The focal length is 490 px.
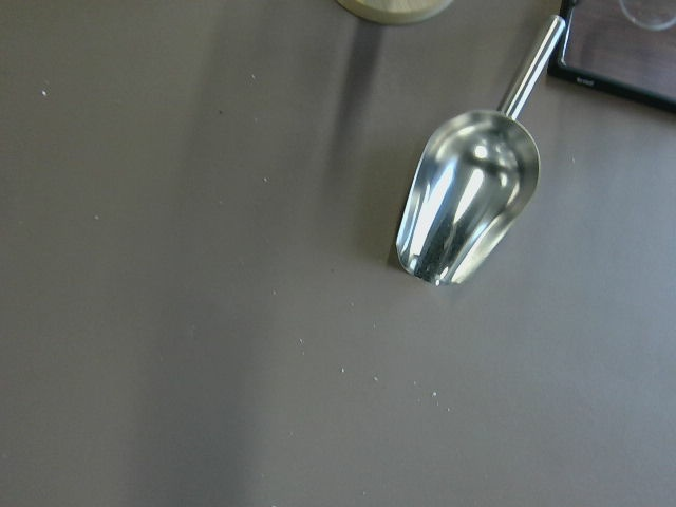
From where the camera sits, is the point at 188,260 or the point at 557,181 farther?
the point at 557,181

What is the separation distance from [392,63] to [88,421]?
0.40 metres

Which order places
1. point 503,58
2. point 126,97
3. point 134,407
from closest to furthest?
1. point 134,407
2. point 126,97
3. point 503,58

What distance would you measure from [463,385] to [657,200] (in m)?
0.25

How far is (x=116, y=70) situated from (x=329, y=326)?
0.29 metres

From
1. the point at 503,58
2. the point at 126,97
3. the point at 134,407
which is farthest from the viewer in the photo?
the point at 503,58

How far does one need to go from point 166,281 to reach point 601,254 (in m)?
0.38

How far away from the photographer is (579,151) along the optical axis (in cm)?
44.0

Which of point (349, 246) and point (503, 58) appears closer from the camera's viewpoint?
point (349, 246)

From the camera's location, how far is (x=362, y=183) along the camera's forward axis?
1.390 feet

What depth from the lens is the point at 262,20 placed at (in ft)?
1.44

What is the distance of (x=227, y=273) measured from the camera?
0.41m

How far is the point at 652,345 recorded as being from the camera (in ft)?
1.40

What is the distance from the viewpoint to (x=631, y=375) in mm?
422

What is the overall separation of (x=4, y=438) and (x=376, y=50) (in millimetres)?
446

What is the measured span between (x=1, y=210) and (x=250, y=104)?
0.731ft

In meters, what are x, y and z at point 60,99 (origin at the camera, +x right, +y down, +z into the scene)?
(-0.237, -0.129, 0.414)

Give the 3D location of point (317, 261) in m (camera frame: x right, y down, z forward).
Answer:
(-0.019, 0.008, 0.412)

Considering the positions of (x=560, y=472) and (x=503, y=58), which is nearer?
(x=560, y=472)

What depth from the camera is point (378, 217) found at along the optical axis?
1.380 ft

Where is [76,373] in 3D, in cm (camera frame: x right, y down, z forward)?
(-20.9, 9.7, 38.9)

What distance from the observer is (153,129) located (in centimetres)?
41.7

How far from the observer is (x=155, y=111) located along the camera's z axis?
1.376 feet
